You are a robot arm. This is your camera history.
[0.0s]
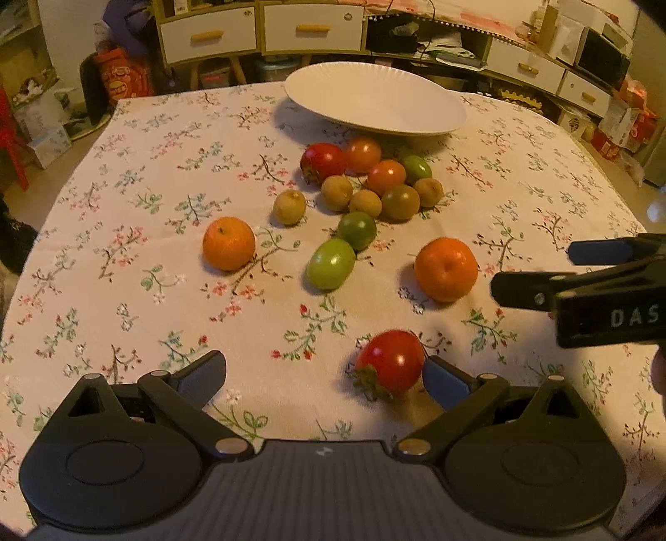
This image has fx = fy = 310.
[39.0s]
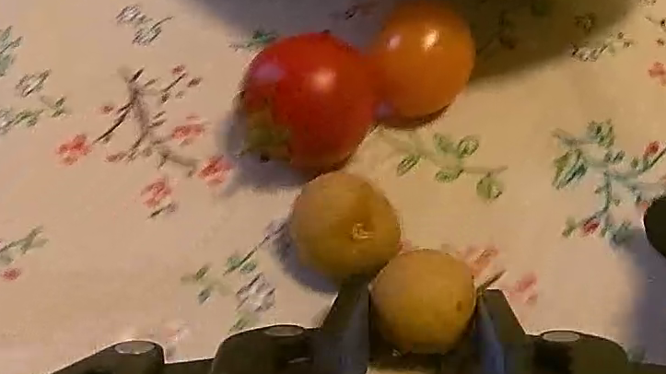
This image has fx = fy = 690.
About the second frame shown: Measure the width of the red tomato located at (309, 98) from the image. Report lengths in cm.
3.7 centimeters.
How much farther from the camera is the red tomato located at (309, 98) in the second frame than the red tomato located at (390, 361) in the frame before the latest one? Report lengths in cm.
3.3 centimeters.
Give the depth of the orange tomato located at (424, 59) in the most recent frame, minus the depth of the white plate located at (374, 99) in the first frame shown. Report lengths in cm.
-14.1 centimeters.
